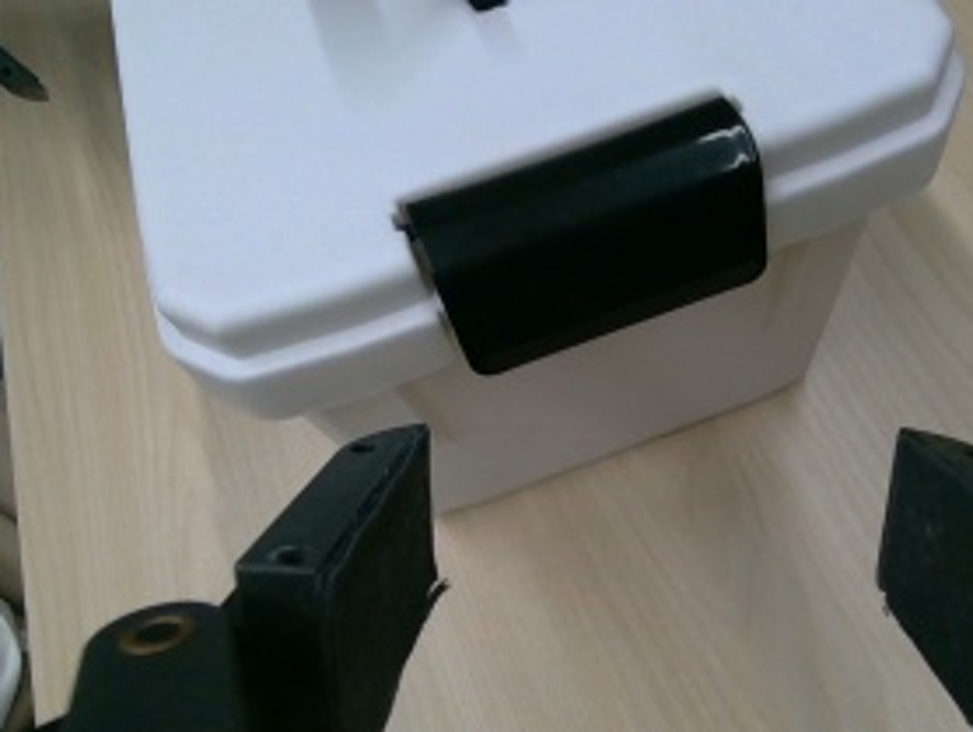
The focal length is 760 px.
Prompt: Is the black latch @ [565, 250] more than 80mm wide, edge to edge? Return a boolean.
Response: false

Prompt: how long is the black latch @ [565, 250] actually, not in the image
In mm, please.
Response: 65

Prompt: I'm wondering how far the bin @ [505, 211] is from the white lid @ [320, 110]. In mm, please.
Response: 50

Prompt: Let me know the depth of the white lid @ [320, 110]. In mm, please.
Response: 160

